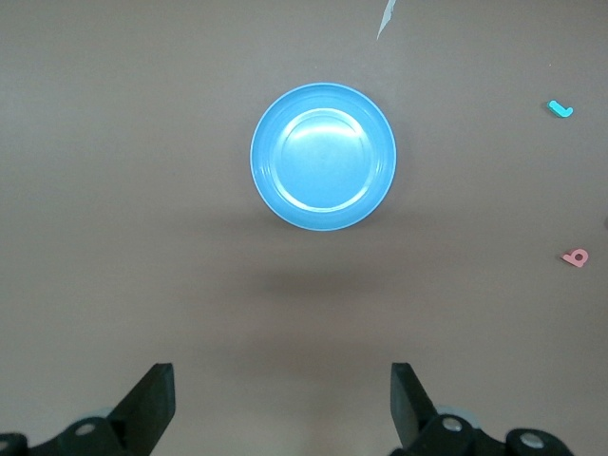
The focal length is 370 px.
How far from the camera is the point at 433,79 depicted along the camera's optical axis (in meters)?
0.49

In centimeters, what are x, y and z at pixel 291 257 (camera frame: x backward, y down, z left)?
(-55.3, 3.9, 2.4)

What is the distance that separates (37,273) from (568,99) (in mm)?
819

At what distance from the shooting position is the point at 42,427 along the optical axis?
0.64m

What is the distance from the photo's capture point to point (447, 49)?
0.48m

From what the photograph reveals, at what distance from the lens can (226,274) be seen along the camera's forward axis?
563mm

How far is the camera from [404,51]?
19.14 inches

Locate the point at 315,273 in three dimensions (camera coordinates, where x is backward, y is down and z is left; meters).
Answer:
(-0.556, 0.062, -0.013)

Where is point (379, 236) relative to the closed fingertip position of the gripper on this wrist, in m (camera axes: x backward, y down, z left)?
(-0.376, -0.056, -0.116)

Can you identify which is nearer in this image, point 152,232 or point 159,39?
point 159,39

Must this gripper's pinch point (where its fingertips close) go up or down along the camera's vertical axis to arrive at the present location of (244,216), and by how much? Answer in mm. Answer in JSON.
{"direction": "up", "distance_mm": 86}

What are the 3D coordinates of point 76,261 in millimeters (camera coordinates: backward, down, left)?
(-571, 46, 361)

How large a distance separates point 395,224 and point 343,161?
0.389 ft

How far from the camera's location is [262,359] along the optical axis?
59.1 cm

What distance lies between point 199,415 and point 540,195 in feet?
2.10

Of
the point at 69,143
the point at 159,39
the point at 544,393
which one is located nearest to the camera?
the point at 159,39

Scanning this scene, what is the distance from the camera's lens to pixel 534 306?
0.55m

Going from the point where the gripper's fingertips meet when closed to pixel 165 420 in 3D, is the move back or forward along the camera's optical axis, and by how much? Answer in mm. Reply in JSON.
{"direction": "back", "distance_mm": 25}

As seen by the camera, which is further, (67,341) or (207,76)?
(67,341)

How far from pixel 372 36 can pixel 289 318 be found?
419 millimetres

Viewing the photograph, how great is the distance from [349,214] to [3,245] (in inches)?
21.22

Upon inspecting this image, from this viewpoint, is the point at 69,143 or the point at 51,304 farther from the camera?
the point at 51,304

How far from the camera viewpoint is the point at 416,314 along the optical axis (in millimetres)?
564

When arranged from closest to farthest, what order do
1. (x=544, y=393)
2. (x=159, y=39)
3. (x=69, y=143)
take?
(x=159, y=39) → (x=69, y=143) → (x=544, y=393)

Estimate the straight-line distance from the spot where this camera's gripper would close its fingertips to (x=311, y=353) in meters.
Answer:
0.44

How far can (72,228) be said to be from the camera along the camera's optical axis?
559mm

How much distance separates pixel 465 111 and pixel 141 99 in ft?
1.47
